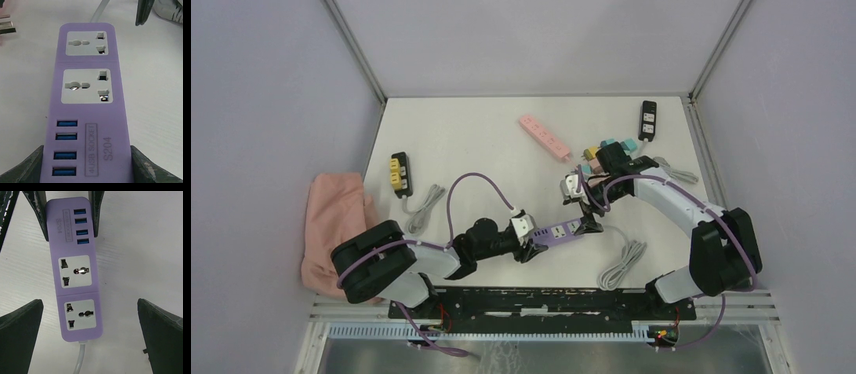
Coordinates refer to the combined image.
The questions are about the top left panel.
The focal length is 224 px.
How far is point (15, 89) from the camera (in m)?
0.237
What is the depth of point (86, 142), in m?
0.125
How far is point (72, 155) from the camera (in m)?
0.123
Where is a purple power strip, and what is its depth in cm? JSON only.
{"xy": [88, 101], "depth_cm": 14.3}
